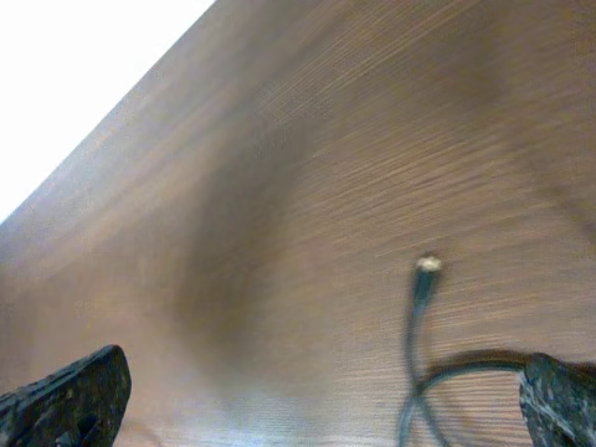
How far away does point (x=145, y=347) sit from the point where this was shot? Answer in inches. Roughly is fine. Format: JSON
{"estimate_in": 19}
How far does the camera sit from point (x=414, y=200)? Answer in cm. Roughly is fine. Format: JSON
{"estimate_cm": 26}
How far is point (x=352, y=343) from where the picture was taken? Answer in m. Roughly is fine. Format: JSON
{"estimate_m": 0.30}
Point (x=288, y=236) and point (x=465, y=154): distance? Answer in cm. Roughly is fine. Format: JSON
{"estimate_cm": 15}
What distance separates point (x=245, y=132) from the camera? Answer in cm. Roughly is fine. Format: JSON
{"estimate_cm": 37}
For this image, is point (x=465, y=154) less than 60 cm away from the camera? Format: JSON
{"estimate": true}
